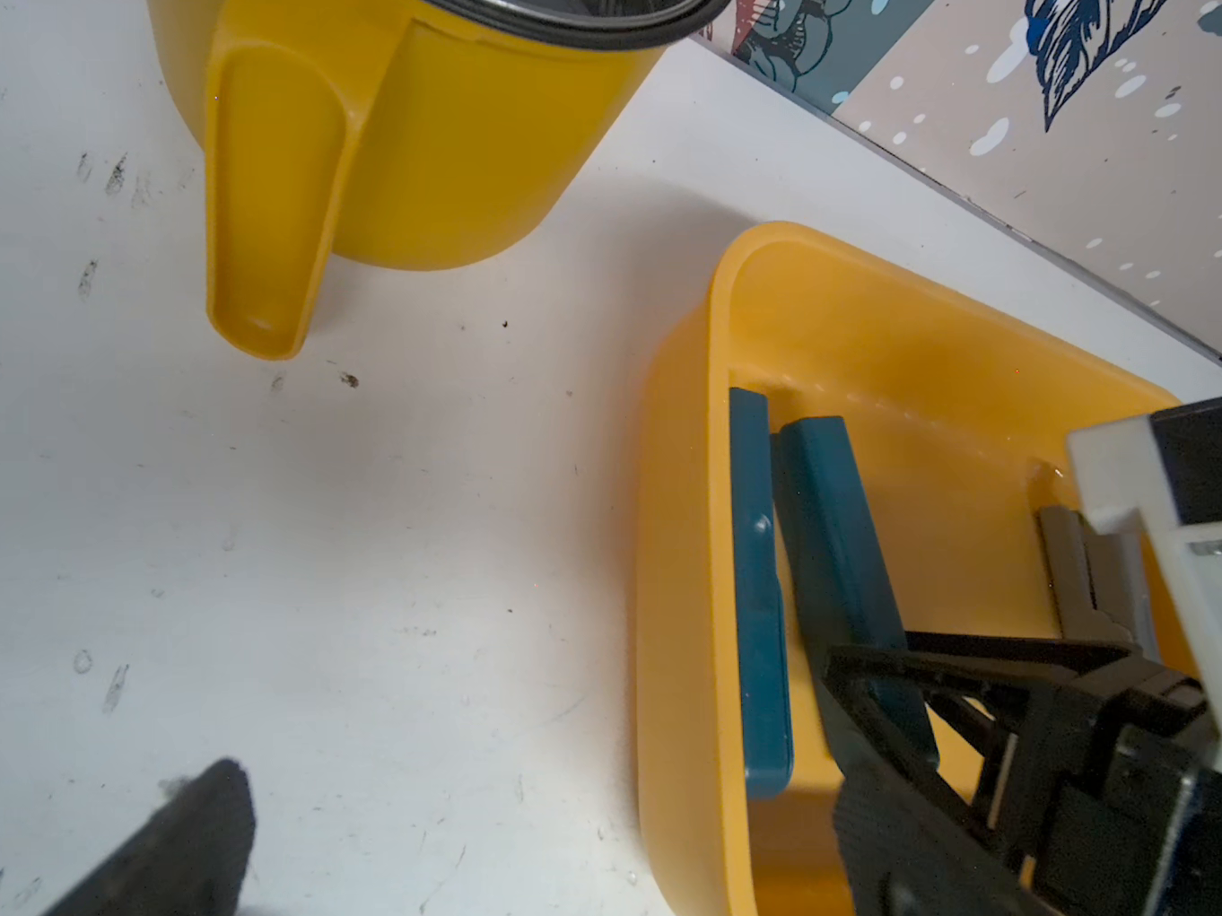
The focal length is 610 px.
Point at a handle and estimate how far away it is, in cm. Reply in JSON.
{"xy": [315, 23], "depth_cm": 11.3}
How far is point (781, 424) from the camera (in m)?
0.292
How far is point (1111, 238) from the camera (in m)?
0.503
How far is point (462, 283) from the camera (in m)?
0.247
